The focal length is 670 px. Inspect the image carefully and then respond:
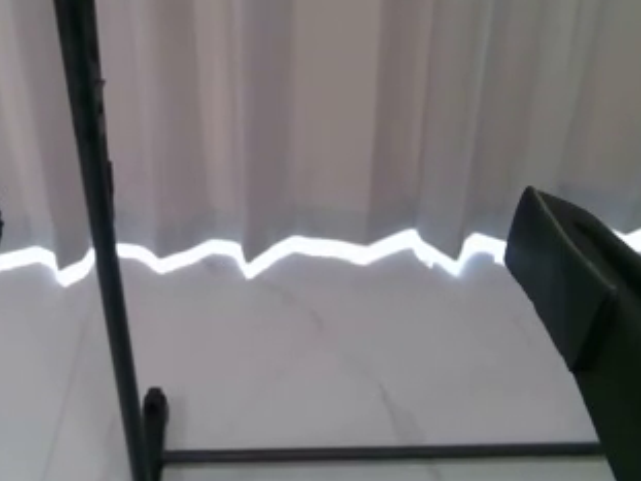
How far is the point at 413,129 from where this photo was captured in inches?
54.33

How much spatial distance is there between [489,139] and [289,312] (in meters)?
0.534

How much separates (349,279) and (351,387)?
0.287 m

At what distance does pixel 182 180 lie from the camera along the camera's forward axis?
4.458ft

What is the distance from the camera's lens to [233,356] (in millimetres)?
1152

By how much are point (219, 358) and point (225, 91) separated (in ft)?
1.634

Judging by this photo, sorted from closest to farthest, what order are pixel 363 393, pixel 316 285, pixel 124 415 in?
1. pixel 124 415
2. pixel 363 393
3. pixel 316 285

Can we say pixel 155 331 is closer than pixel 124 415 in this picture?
No

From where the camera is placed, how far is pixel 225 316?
123.8cm

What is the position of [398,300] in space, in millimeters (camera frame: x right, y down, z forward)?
(139, 113, 1316)

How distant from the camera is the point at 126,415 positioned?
30.20 inches

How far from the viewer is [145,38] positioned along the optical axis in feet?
3.852

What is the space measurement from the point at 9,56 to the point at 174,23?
32.3 cm

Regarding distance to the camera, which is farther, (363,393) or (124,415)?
(363,393)

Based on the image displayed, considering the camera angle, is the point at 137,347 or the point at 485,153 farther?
the point at 485,153

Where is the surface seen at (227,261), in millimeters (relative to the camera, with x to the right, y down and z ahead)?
(-197, 44, 1386)

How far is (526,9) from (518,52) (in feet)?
0.276

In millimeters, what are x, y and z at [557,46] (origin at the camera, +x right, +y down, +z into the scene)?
(426, -357, 1322)

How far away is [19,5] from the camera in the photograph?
3.652 ft

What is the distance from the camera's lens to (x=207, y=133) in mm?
1314

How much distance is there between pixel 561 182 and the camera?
1468mm

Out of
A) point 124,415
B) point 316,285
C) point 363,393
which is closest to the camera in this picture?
point 124,415

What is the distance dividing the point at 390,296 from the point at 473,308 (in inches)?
5.85
